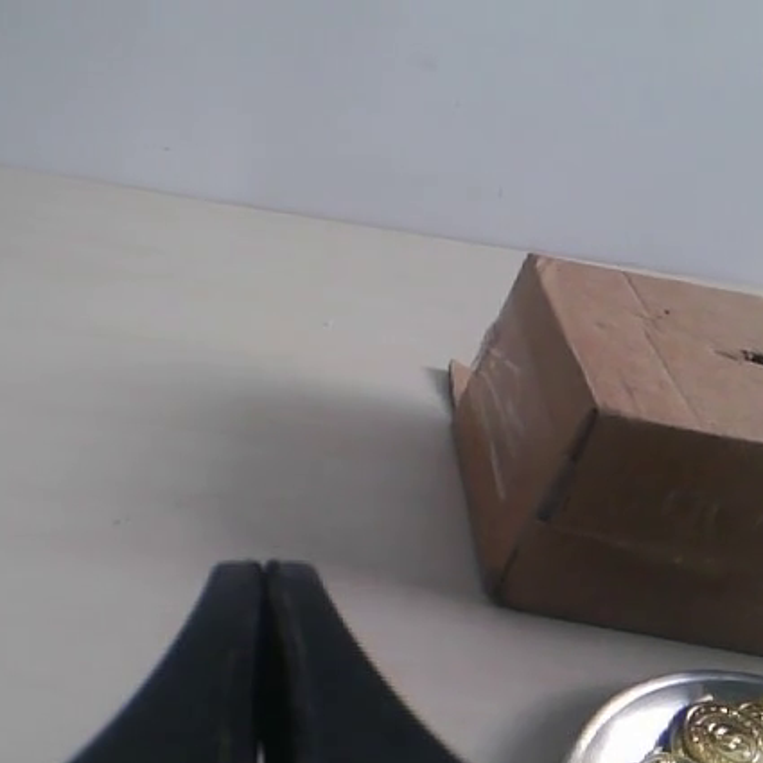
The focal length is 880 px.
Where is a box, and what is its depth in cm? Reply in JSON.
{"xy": [661, 483], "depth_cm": 32.8}
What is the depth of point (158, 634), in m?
0.33
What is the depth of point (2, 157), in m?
0.66
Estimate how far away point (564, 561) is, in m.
0.35
